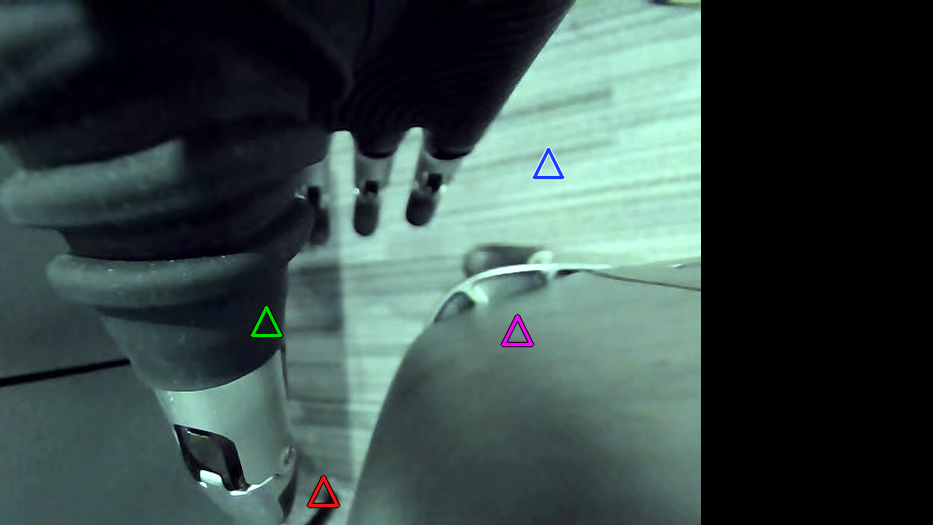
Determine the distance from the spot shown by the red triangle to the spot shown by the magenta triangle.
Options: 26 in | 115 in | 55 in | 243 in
26 in
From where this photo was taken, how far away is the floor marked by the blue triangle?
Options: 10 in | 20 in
20 in
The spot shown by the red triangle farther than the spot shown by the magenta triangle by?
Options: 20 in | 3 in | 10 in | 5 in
20 in
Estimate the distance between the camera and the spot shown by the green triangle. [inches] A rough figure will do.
3 in
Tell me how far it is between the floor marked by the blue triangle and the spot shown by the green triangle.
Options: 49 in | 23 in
23 in
